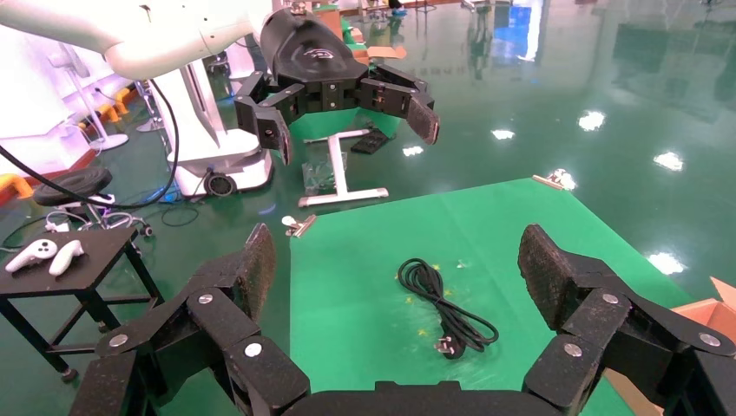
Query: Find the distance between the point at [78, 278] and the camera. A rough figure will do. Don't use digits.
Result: One hundred five centimetres.
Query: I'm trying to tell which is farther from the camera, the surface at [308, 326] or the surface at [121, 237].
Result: The surface at [121, 237].
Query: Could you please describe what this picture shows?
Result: A robot's black gripper reaches over a green-topped surface with a bundled black cable on it, while another robot arm and various equipment stand on a shiny green floor behind.
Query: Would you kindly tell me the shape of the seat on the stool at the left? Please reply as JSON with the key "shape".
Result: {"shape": "round"}
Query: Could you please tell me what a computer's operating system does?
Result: It manages the computer's hardware and lets other programs run.
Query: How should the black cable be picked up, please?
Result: Gently, by its bundled middle.
